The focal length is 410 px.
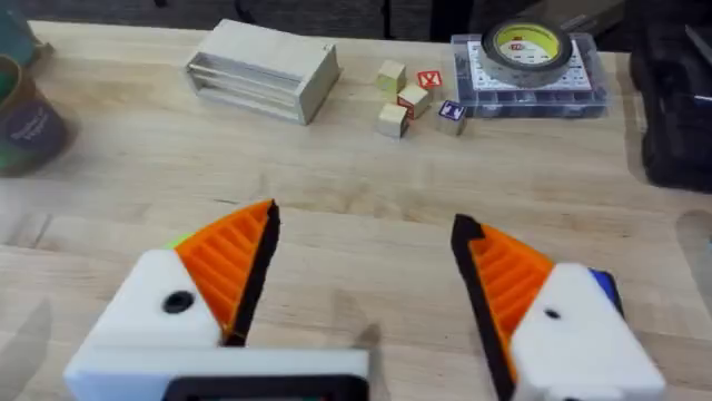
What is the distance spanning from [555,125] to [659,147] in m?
0.12

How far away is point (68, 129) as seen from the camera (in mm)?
578

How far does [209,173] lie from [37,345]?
0.25 meters

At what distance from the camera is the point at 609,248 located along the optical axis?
1.439 ft

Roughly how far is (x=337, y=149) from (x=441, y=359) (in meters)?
0.28

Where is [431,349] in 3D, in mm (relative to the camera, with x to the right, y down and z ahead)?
(68, 150, 396)

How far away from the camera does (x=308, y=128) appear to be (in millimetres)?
552

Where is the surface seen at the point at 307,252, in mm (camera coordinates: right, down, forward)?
(-60, 65, 457)

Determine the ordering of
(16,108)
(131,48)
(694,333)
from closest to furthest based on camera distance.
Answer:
(694,333) < (16,108) < (131,48)

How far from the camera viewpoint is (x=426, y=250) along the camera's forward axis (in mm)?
450

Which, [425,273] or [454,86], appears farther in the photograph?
[454,86]

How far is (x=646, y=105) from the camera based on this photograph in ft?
1.65

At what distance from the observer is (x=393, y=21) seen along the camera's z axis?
205.2 cm

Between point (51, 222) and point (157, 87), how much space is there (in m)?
0.24

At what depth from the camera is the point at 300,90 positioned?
1.688 ft

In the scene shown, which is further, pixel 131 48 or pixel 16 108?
pixel 131 48

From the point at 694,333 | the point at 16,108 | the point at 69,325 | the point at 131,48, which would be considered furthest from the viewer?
the point at 131,48

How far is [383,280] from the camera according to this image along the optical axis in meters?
0.43

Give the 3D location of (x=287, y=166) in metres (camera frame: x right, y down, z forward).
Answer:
(-0.094, -0.036, 0.521)

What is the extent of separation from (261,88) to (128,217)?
0.782 ft

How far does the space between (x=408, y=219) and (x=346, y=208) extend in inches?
2.93

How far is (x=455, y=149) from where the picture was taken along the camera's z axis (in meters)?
0.52
